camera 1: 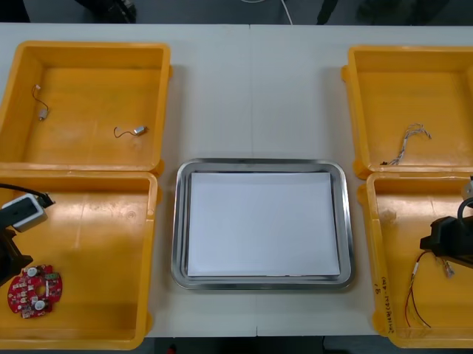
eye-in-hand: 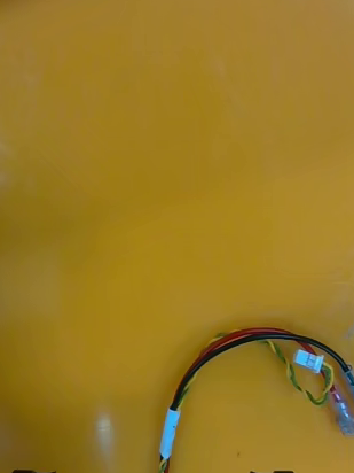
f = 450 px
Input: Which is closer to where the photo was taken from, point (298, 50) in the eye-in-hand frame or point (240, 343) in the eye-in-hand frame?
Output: Point (298, 50) in the eye-in-hand frame.
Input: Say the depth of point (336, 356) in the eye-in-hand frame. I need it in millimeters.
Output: 157mm.
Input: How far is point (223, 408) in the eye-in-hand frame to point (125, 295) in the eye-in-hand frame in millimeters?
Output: 58mm.
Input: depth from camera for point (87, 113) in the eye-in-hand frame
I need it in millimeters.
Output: 133mm.
